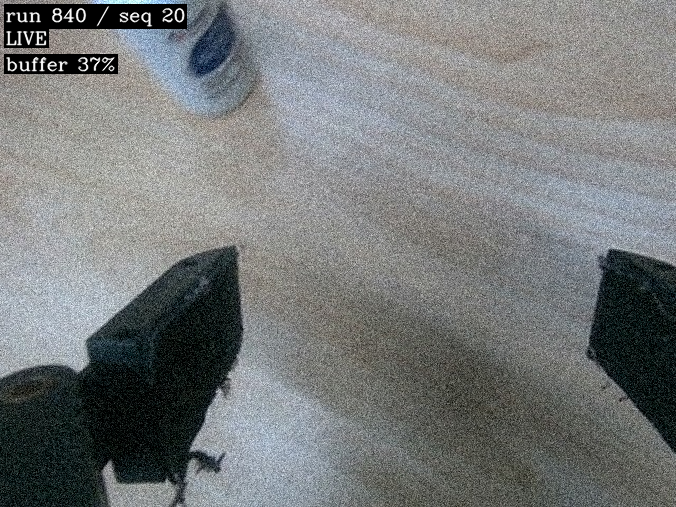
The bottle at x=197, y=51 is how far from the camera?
132 millimetres.
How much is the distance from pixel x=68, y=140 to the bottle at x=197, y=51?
67 millimetres.
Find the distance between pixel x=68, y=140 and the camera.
166 millimetres.
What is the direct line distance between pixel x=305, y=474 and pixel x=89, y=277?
93 millimetres.
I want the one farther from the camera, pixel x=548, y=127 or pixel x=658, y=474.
Pixel x=548, y=127.
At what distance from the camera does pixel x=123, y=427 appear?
67 millimetres.
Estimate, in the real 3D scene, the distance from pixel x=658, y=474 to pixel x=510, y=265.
73 millimetres.
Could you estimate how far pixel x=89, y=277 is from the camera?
155 millimetres.
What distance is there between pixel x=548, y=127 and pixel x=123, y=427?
147 millimetres.
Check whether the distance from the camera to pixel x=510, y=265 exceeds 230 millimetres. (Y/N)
N.
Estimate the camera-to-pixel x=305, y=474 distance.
135 millimetres.
